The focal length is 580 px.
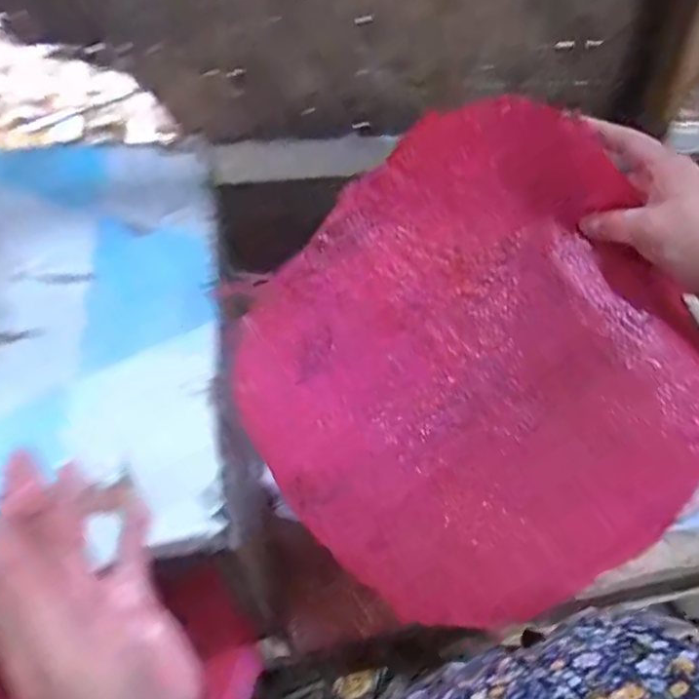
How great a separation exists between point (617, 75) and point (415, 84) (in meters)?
0.434

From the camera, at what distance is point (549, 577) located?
0.375 metres

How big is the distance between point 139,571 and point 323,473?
5.89 inches

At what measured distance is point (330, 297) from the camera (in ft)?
1.401

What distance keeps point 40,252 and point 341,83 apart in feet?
1.912

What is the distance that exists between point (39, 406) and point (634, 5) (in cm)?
112.6

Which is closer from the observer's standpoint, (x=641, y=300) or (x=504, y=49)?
(x=641, y=300)

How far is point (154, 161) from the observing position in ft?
2.321

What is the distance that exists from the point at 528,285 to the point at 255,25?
693 millimetres

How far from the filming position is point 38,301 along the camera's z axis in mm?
587

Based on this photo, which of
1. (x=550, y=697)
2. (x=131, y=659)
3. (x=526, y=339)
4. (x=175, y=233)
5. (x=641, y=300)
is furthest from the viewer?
(x=175, y=233)

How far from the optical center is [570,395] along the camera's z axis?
0.383 metres

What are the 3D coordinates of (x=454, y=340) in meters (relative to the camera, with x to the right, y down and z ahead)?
(0.078, -0.005, 0.416)

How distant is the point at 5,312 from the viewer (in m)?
0.574

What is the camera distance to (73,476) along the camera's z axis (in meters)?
0.335

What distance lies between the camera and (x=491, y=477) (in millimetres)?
403

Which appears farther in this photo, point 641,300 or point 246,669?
point 246,669

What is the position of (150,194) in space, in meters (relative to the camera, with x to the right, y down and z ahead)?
(-0.202, -0.157, 0.672)

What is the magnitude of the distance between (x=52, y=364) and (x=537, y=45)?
2.852 feet

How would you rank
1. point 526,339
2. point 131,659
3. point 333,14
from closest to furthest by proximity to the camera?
point 131,659 → point 526,339 → point 333,14

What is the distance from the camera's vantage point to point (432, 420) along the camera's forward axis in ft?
1.376

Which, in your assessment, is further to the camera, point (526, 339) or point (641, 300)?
point (526, 339)

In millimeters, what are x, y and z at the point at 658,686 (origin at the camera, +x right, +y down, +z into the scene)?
(157, 172, 258)
